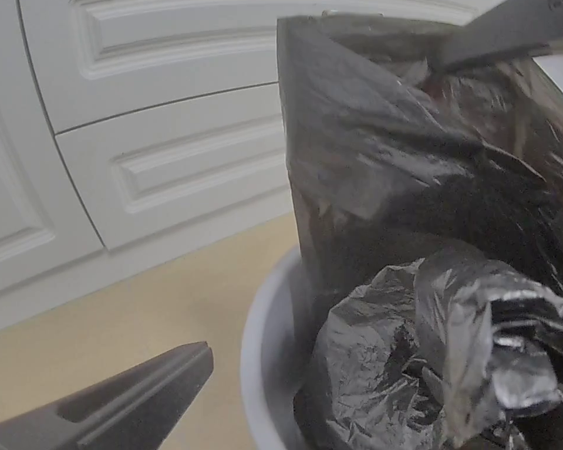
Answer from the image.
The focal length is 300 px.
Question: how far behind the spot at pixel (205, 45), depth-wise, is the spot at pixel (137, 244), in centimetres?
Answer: 13.7

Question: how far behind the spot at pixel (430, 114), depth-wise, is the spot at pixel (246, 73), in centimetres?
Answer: 26.8

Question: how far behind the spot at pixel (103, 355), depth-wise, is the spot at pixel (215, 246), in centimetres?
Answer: 14.0

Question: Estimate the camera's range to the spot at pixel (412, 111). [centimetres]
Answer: 9.9

